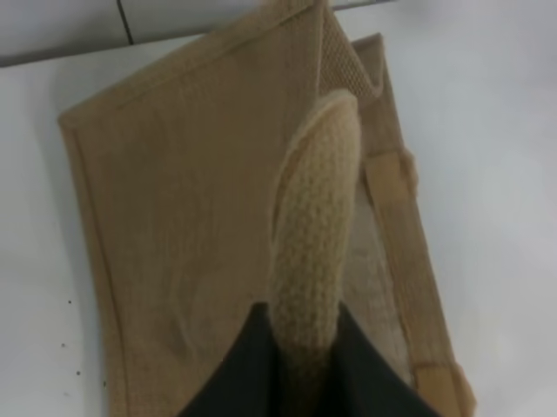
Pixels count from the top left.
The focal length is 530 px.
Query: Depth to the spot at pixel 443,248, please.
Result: Roughly 441 millimeters
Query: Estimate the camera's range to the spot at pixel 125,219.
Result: Roughly 421 millimeters
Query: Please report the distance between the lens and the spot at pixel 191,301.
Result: Roughly 398 millimeters
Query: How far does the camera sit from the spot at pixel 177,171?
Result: Roughly 400 millimeters
